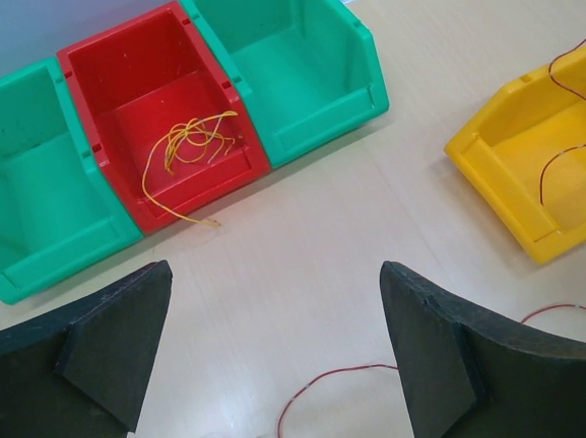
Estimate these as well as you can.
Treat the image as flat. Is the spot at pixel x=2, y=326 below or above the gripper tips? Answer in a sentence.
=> In the image, the spot at pixel x=2, y=326 is below the gripper tips.
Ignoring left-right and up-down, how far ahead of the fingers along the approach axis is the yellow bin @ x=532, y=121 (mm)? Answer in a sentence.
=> Counting only the direction the gripper points, the yellow bin @ x=532, y=121 is ahead of the jaw tips by 208 millimetres.
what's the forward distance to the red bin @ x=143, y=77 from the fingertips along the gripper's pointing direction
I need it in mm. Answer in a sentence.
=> Looking down the gripper's axis, the fingertips are behind the red bin @ x=143, y=77 by 289 millimetres.
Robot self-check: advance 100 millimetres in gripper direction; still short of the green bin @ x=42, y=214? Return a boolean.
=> True
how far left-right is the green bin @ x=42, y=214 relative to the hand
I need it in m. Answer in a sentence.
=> The arm's lateral step to align the jaws with the green bin @ x=42, y=214 is 0.230 metres left.
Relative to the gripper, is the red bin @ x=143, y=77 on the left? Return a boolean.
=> True
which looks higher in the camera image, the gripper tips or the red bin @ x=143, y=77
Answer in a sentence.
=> The red bin @ x=143, y=77 is higher in the camera image.
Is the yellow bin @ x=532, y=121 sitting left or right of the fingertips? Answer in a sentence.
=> The lateral correction needed for the yellow bin @ x=532, y=121 is to the right.
